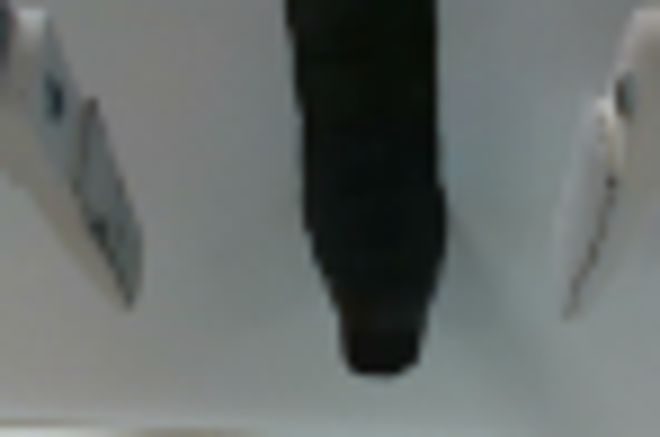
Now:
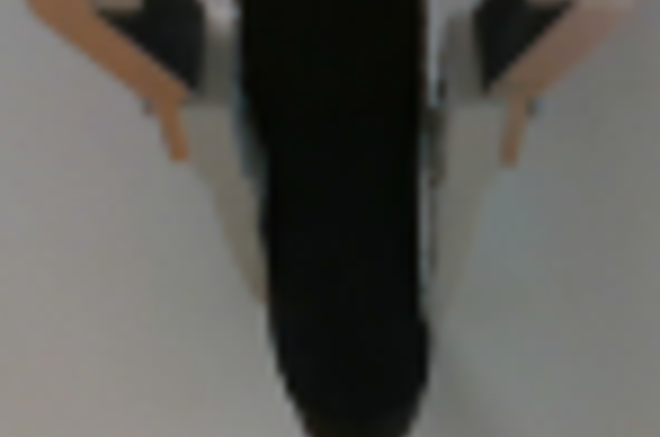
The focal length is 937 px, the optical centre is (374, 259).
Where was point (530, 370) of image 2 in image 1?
[67, 263]
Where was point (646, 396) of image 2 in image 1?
[168, 289]
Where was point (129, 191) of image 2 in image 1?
out of view
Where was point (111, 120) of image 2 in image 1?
out of view
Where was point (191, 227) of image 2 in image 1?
out of view
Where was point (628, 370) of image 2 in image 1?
[146, 264]
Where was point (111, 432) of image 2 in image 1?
out of view
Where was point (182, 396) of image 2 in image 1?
out of view
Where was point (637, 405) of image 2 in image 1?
[163, 298]
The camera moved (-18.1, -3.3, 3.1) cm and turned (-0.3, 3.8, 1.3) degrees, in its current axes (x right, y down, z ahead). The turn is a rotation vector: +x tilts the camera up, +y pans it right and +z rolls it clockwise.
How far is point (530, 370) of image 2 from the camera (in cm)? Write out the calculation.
In image 1: (67, 263)
Lens distortion: small
With the camera's turn undone = (67, 263) rotated by (0.3, -3.8, -1.3) degrees = (-3, 266)
Parallax in x = -3 - 530 = -533 px
Pixels from centre = -3 - 374 = -377 px
Depth = (focal length * move right - pixels from centre * move ahead) / parallax = (937 * (-18.1) - (-377) * 3.1) / (-533) = (-16959.7 - (-1168.7)) / (-533) = -15791 / (-533) = 29.6 cm
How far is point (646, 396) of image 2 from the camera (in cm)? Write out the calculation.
In image 1: (168, 289)
Lens distortion: small
With the camera's turn undone = (168, 289) rotated by (0.3, -3.8, -1.3) degrees = (103, 290)
Parallax in x = 103 - 646 = -543 px
Pixels from centre = 103 - 374 = -271 px
Depth = (focal length * move right - pixels from centre * move ahead) / parallax = (937 * (-18.1) - (-271) * 3.1) / (-543) = (-16959.7 - (-840.1)) / (-543) = -16119.6 / (-543) = 29.7 cm
